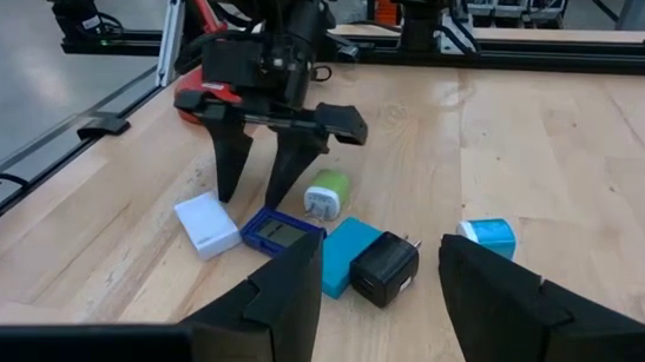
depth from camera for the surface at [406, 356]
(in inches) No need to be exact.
Roughly 9 inches.
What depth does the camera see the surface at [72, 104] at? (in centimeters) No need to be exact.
239 centimeters, roughly.
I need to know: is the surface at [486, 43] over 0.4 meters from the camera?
yes
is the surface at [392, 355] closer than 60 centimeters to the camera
yes
